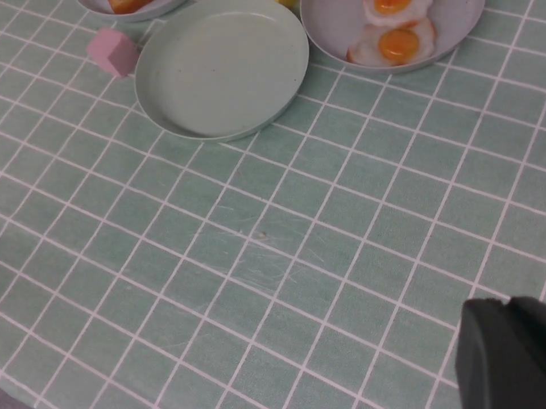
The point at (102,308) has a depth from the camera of 47.6 centimeters.
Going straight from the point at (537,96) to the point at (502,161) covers 7.5 centimeters.
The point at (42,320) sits 48.5 centimeters from the camera.
